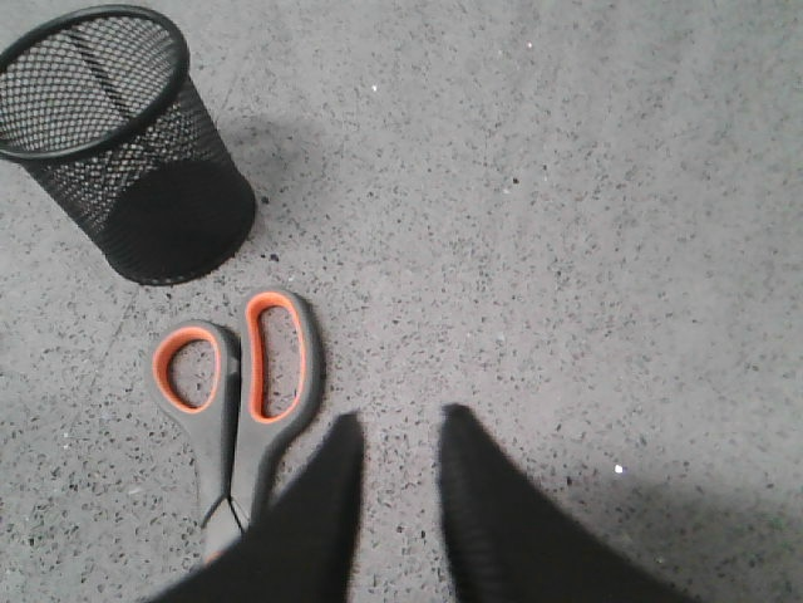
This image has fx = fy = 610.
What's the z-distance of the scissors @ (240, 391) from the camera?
About 27.0cm
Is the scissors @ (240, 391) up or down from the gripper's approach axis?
Down
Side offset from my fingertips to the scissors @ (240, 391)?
7.1cm left
